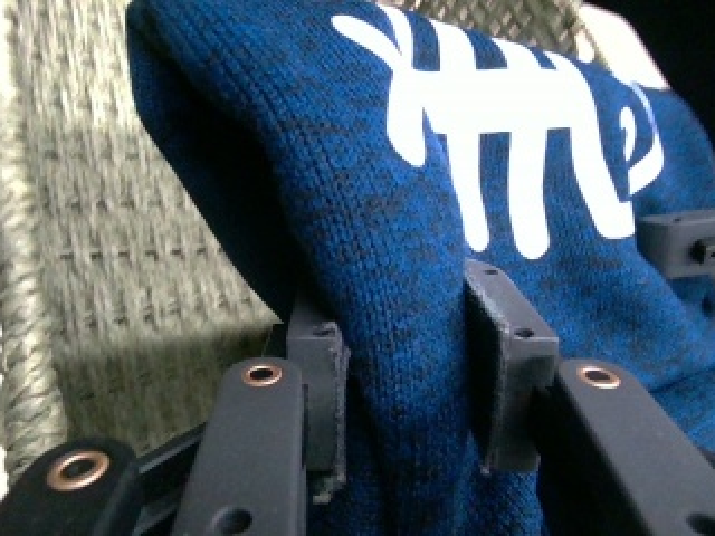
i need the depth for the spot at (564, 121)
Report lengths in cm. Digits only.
15.8
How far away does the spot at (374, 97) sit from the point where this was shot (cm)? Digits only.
8.5
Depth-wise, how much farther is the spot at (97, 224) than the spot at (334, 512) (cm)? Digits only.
11.6
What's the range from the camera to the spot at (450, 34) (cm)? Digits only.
13.4
